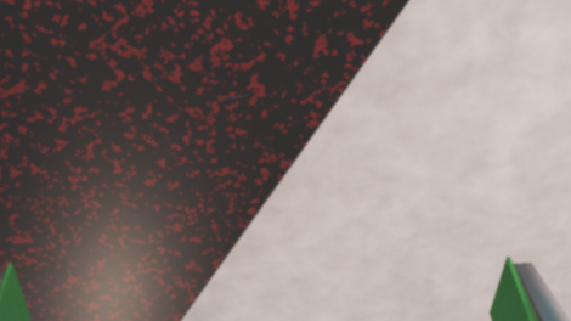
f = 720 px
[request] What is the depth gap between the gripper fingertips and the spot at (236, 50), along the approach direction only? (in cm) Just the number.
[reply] 22.4
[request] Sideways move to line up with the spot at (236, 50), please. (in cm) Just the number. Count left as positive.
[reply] 0.7
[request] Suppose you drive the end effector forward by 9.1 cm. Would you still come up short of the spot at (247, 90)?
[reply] Yes.
